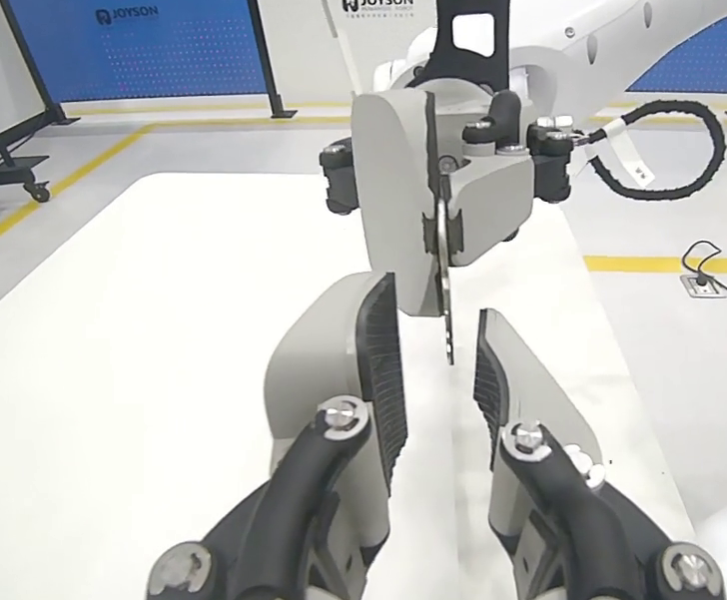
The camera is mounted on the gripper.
- Pick the nearer of pixel (301, 303) and pixel (131, 102). Return JSON.
- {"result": "pixel (301, 303)"}
- Depth of pixel (605, 61) from the viewer? Measure in centimetres. Return JSON.
- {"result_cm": 29.3}
- Camera distance of pixel (441, 375)? Measure in centimetres. Return JSON.
- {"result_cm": 38.0}
- I want to know how far pixel (689, 1) is from pixel (605, 61). Measure in centimetres. Return JSON.
- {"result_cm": 7.9}
- How far away from the viewer does pixel (56, 354) sit? Measure in centimetres. Return JSON.
- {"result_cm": 43.9}
- Determine whether pixel (689, 1) or pixel (48, 201) is closer to the camera. Return JSON.
- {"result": "pixel (689, 1)"}
